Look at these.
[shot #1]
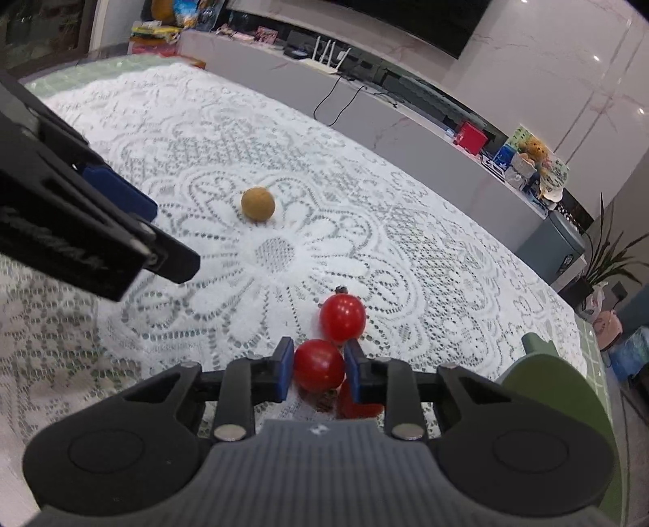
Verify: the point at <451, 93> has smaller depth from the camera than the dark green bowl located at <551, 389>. nope
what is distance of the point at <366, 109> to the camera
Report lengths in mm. About 1306 mm.
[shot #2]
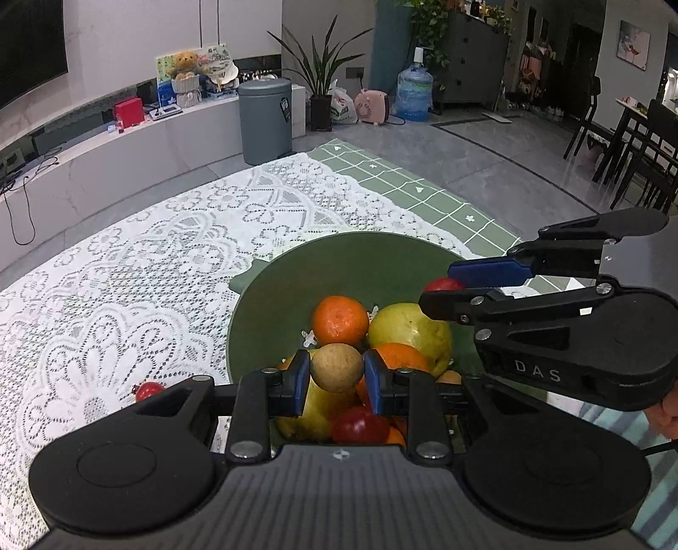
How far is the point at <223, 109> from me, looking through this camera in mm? Looks like 1281 mm.
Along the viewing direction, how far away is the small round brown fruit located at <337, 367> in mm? I'd estimate 142 mm.
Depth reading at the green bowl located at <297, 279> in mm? I'd estimate 243 mm.
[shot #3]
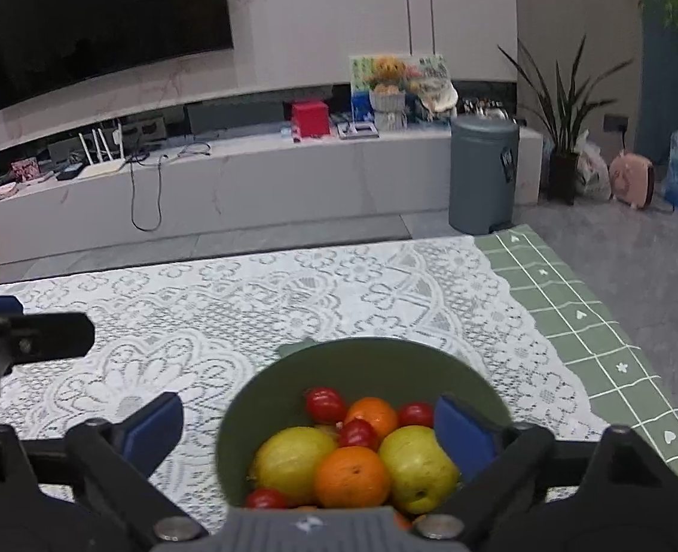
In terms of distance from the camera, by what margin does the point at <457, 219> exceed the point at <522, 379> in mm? Estimated 1228 mm.
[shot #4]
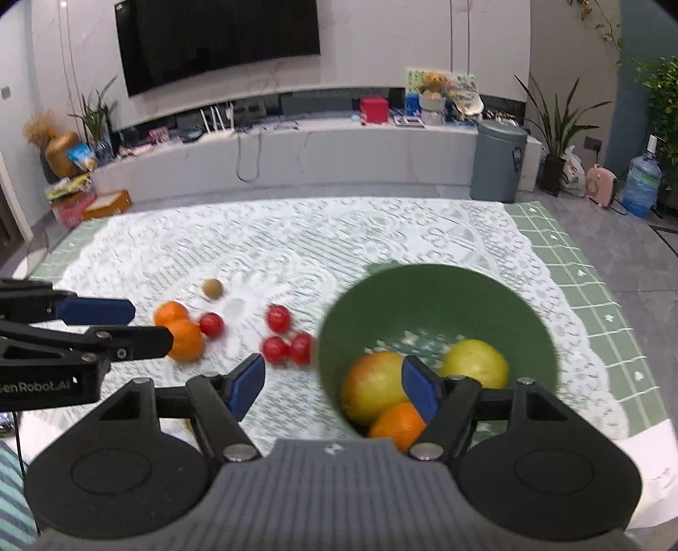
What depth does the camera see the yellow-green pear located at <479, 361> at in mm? Roughly 233 mm from the viewpoint.
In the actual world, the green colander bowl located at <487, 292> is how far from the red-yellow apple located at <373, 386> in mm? About 143 mm.
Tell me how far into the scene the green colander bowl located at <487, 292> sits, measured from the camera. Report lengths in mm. About 279 mm from the camera.
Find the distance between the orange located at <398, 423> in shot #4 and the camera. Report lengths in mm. Around 198 mm.
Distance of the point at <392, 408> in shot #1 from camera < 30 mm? nope
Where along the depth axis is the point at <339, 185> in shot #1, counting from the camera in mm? Its depth is about 329 mm.
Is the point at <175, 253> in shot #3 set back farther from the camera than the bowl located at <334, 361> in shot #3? yep
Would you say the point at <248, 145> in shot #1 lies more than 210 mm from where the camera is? yep
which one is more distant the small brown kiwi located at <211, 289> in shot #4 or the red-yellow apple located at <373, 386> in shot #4 My answer is the small brown kiwi.
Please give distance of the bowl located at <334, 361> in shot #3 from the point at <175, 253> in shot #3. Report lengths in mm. Close to 1404 mm.
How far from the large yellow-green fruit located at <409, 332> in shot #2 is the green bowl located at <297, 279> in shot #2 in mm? Straight line: 94 mm.
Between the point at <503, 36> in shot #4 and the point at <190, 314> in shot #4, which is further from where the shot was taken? I'd go with the point at <503, 36> in shot #4.
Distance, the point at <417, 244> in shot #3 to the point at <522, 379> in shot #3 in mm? Just about 299 mm.
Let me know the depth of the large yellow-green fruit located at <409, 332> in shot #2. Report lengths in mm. The large yellow-green fruit located at <409, 332> in shot #2 sits about 217 mm away.
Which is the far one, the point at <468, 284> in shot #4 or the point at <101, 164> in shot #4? My answer is the point at <101, 164> in shot #4.
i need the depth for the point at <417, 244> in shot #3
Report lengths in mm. That's 660 mm.
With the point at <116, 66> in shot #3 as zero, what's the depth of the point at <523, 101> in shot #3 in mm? I'd say 309 mm.
